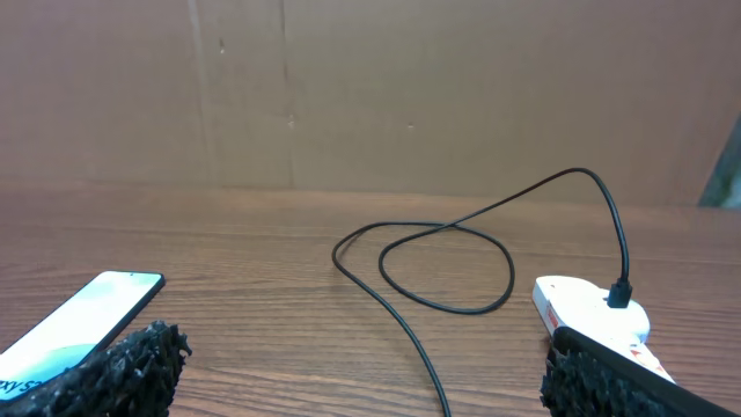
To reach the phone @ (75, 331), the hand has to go left.
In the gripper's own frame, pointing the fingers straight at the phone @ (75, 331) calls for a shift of 10.3 in left and 6.7 in down.
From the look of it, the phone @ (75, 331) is 13.1 in from the camera.
